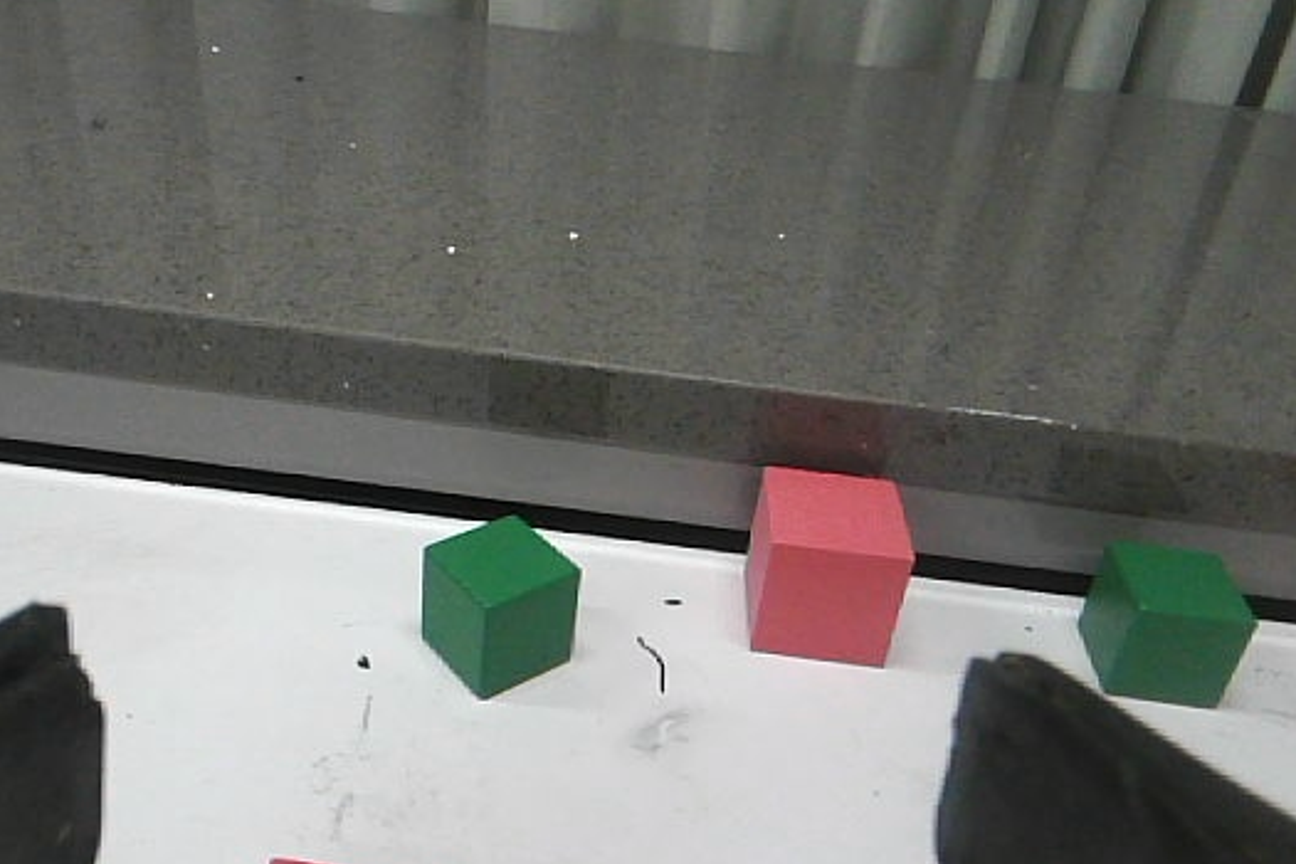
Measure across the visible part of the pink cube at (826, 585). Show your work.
Actual size: about 8.2 cm
Opposite edges: (817, 658), (841, 477)
Size in the image = sqrt((841 - 817)^2 + (658 - 477)^2) = 183 px
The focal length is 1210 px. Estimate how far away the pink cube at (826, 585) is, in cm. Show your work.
Depth = focal length * actual size / size in the image = 1210 * 8.2 / 183 = 54.2 cm
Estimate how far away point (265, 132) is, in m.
0.796
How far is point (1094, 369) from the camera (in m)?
0.596
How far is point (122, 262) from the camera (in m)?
0.608
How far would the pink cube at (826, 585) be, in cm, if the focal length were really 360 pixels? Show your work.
Depth = focal length * actual size / size in the image = 360 * 8.2 / 183 = 16.1 cm
